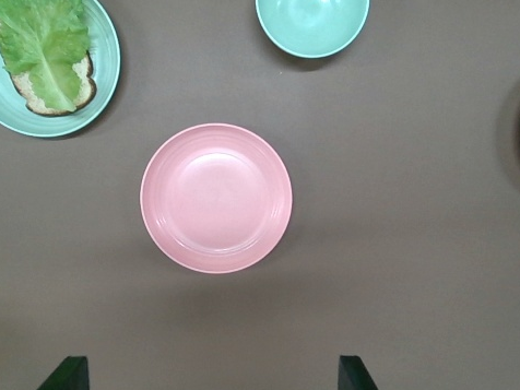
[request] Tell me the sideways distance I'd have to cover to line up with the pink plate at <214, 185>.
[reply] left 2.7 centimetres
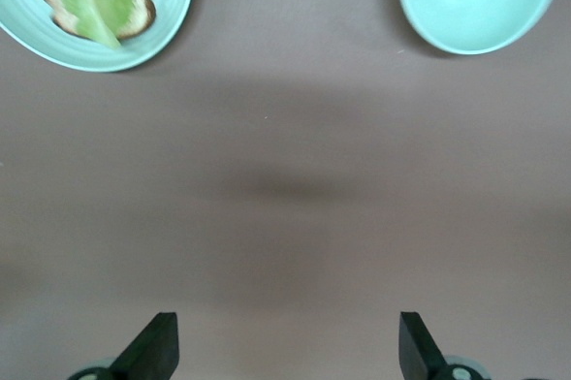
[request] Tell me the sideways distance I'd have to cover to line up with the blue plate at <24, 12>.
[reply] left 25.6 centimetres
